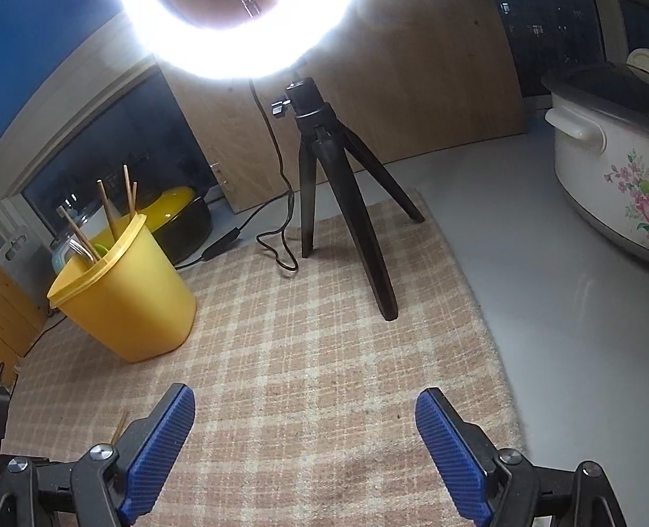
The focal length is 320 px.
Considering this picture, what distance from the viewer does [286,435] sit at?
0.22 m

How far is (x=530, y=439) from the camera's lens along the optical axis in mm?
153

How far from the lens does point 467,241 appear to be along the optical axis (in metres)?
0.31

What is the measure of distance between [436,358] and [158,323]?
27.9cm

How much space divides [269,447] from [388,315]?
5.79 inches

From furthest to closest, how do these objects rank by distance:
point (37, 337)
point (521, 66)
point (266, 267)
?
point (37, 337), point (521, 66), point (266, 267)

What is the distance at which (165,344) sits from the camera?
0.33 metres

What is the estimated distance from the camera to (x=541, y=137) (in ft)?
1.43

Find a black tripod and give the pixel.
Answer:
(345, 185)

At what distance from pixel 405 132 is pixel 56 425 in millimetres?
703

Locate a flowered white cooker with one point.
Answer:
(637, 185)

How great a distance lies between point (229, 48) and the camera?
0.21 metres

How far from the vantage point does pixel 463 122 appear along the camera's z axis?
18.21 inches

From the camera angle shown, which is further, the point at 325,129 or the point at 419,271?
the point at 419,271

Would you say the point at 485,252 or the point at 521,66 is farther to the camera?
the point at 521,66

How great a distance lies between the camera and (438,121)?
466 mm

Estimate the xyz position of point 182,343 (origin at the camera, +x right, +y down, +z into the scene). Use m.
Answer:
(-0.165, 0.091, 0.344)

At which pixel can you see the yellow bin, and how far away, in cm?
[125, 295], 27.9 cm

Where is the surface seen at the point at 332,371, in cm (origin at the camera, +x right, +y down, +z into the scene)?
(0.7, 8.7, 25.3)

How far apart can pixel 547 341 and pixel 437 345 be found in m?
0.09
